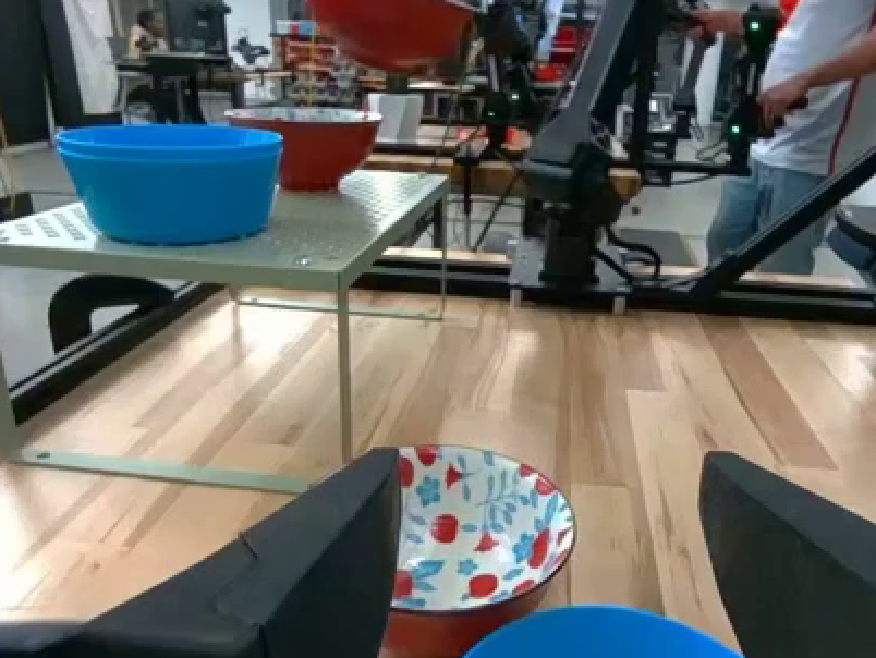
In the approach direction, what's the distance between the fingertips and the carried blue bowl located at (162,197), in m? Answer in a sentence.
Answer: Measured along the approach axis, the fingertips are short of the carried blue bowl located at (162,197) by 0.268 meters.
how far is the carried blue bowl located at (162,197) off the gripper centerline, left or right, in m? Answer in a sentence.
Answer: Compared with the fingertips, the carried blue bowl located at (162,197) sits off to the side by 0.183 meters left.
